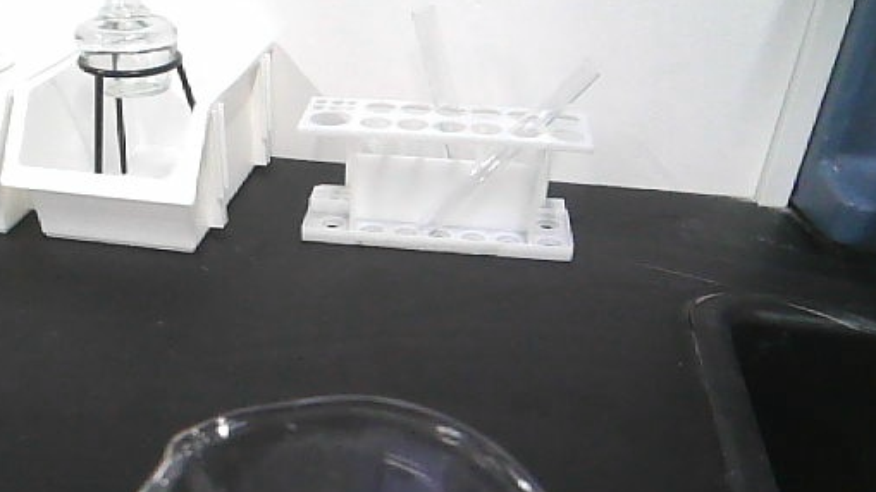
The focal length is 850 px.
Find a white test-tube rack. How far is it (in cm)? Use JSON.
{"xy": [393, 198], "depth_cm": 68.2}
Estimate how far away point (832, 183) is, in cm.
67.7
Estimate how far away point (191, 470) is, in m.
0.123
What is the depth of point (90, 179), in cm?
62.8
